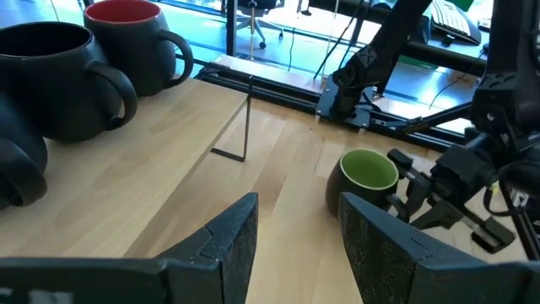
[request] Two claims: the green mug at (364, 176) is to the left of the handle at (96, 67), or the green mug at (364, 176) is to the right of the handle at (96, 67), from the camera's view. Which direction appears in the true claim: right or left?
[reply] right
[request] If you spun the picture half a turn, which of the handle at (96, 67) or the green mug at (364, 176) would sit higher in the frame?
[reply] the green mug
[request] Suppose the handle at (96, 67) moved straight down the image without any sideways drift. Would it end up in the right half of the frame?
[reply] no
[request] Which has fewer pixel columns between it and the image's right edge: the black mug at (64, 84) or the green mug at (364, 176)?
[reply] the green mug
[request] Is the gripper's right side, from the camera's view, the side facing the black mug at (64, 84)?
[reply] no
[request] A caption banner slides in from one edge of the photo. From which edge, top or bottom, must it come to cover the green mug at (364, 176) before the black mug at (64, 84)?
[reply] bottom
